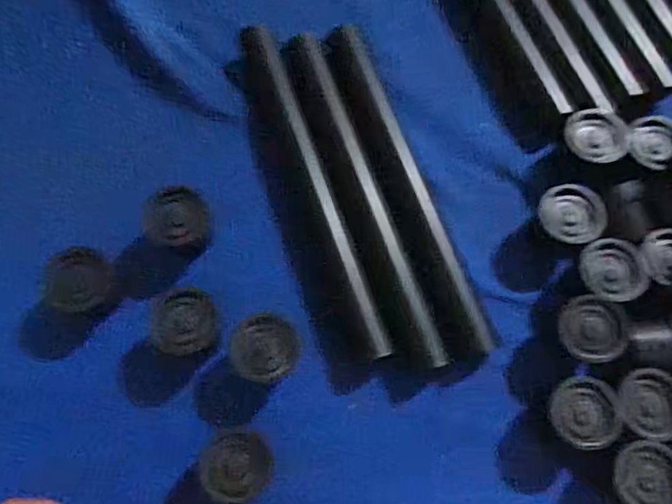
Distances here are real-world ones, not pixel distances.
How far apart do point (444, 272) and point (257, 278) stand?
107mm

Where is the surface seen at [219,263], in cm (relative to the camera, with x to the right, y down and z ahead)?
(-6.7, 0.6, 30.8)

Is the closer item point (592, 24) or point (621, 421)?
point (621, 421)

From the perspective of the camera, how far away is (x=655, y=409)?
274 millimetres

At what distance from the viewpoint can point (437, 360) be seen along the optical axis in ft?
0.953

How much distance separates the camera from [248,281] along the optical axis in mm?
306

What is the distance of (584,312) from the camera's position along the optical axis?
291 mm

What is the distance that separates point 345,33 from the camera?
1.132 ft

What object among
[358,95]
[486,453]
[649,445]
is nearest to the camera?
[649,445]

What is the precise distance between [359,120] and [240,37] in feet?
0.322

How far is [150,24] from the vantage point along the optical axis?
351 millimetres

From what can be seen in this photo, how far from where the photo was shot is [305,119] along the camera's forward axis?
12.89 inches

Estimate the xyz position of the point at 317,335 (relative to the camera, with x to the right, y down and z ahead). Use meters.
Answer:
(-0.010, 0.047, 0.301)

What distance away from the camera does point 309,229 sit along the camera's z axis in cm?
31.3

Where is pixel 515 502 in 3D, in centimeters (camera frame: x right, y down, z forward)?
(9.7, 13.5, 28.9)

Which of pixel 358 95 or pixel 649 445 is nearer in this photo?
pixel 649 445

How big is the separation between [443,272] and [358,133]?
9.8 centimetres

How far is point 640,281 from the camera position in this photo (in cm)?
29.5

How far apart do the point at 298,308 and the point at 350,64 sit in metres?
0.159

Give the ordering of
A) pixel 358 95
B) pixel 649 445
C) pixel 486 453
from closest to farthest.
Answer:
pixel 649 445 < pixel 486 453 < pixel 358 95

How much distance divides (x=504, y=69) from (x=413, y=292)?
165 millimetres

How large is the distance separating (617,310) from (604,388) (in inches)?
1.71

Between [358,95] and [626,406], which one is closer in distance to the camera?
[626,406]
